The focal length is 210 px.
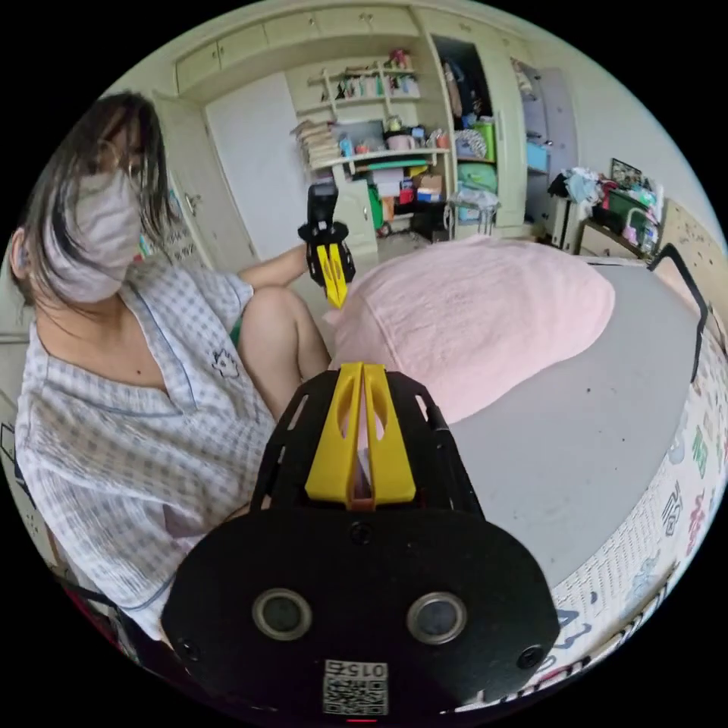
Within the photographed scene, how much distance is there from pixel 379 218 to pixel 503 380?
2200mm

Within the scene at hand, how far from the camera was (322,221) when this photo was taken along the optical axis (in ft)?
1.016

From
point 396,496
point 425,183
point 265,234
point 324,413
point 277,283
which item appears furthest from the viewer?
point 265,234

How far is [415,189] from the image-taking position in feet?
5.310

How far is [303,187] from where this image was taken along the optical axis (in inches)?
70.27

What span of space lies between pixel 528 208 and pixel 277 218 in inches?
116.56

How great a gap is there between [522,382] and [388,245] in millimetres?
2232

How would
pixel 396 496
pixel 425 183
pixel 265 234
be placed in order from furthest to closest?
pixel 265 234 → pixel 425 183 → pixel 396 496

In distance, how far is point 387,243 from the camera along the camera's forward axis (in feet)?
6.751

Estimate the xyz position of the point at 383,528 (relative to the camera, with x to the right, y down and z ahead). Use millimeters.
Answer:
(5, 41, 45)

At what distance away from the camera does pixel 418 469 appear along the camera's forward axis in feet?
0.212

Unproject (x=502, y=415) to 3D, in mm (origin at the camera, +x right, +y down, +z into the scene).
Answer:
(124, 43, 167)

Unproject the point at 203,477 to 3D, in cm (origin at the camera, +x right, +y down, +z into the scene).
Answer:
(-19.8, 13.5, 19.6)

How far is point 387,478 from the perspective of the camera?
0.063m

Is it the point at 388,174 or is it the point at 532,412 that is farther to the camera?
the point at 388,174

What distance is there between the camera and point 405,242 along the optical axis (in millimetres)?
1991

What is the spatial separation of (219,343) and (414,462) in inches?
14.00

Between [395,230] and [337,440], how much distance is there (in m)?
2.661

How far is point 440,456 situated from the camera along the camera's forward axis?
69 millimetres

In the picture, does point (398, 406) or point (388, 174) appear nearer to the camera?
point (398, 406)

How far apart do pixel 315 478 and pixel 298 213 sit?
274.2cm

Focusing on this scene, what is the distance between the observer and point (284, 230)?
211.9 cm

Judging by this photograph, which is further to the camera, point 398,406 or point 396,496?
point 398,406
